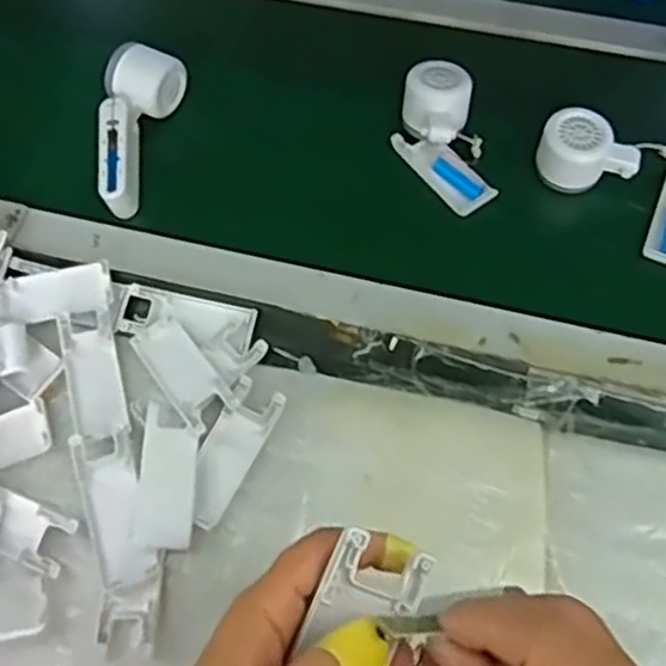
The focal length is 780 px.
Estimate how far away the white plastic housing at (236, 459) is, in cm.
57.8
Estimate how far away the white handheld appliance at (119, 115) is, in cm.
69.6
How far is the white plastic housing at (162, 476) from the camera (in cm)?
55.5
